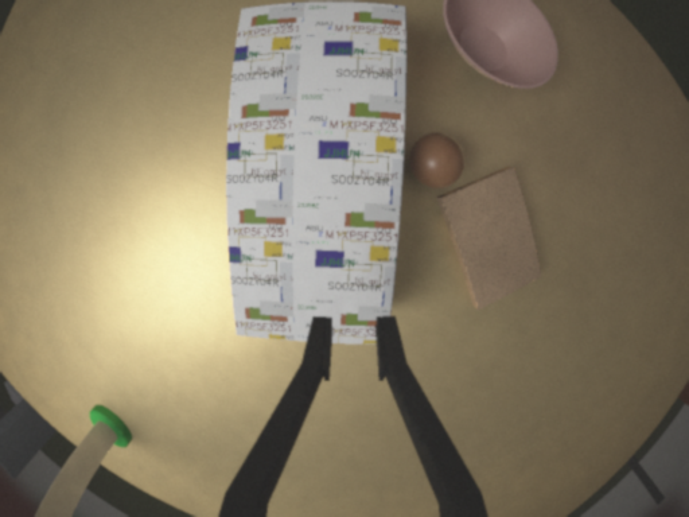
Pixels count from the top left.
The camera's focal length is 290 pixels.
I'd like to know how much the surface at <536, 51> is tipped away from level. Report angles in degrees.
58 degrees
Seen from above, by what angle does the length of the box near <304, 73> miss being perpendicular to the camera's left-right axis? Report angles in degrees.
0 degrees
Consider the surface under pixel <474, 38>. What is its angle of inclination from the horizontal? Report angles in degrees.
0 degrees
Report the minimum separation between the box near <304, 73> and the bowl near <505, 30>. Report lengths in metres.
0.029 meters
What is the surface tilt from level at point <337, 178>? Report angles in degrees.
0 degrees
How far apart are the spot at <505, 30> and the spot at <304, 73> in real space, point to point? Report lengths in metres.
0.191 meters
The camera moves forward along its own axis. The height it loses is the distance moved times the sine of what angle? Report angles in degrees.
75 degrees
